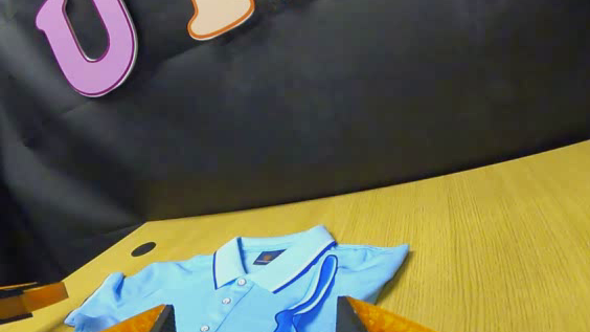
<question>what is distance between pixel 348,241 and pixel 364,184
1: 13.5 inches
2: 2.8 inches
3: 29.6 inches
4: 6.2 inches</question>
<answer>4: 6.2 inches</answer>
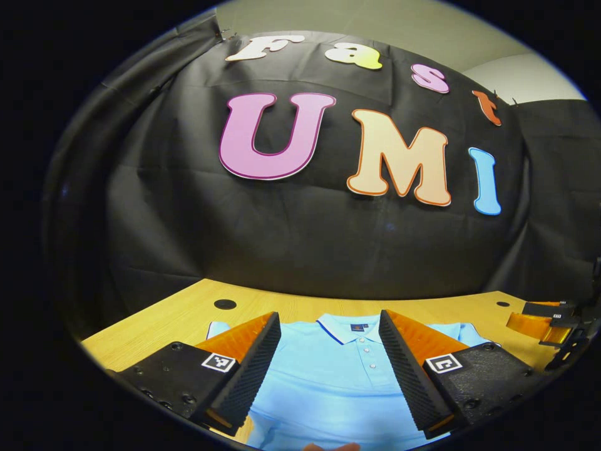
<question>what is distance between pixel 297,93 and pixel 213,103
1: 11.1 inches
2: 19.8 inches
3: 6.3 inches
4: 35.2 inches</question>
<answer>1: 11.1 inches</answer>
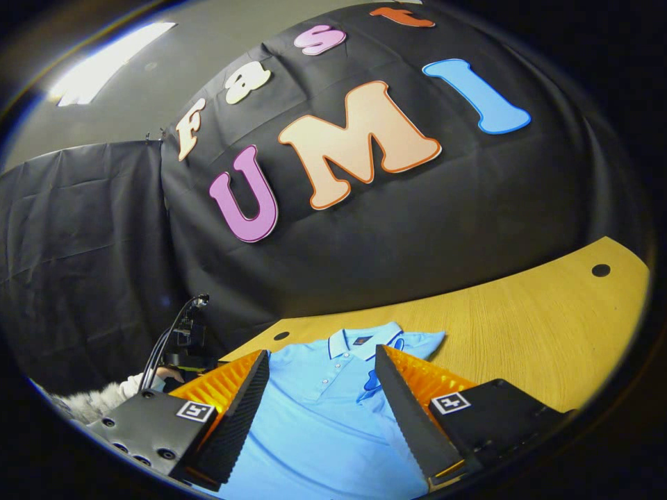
<question>what is distance between pixel 182,298 and pixel 335,222
1: 29.8 inches
2: 13.5 inches
3: 20.1 inches</question>
<answer>1: 29.8 inches</answer>
